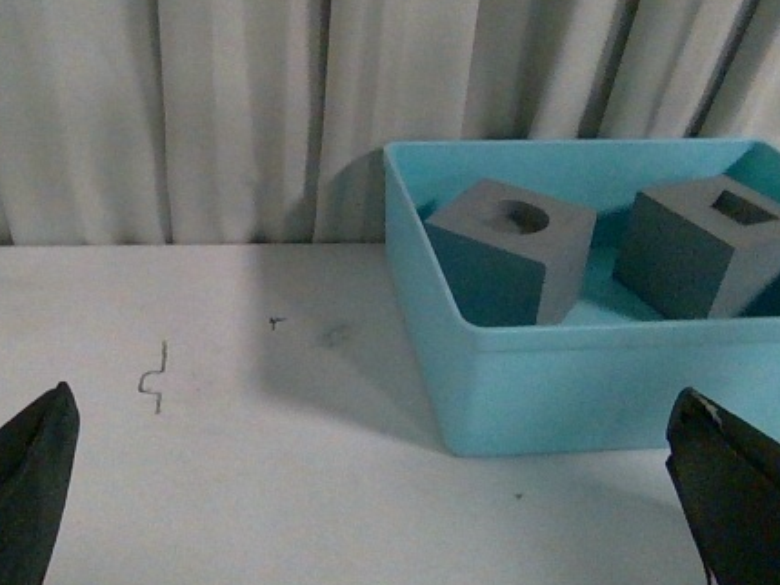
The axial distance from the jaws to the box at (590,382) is 22.5 centimetres.
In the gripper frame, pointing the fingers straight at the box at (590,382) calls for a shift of 15.3 centimetres right and 19.3 centimetres down.
